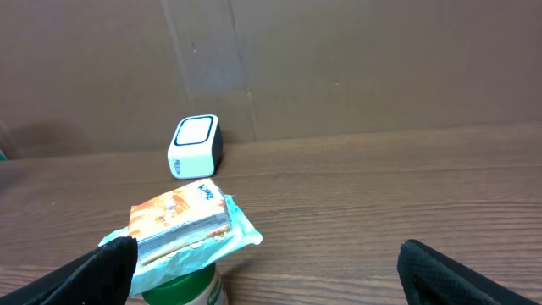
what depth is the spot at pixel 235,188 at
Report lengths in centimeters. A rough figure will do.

48

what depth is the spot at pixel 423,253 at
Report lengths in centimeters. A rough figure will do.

8

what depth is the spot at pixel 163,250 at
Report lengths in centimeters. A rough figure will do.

20

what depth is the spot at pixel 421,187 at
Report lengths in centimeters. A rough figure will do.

39

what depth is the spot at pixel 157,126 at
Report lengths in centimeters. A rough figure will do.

69

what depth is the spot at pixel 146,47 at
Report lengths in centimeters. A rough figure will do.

60

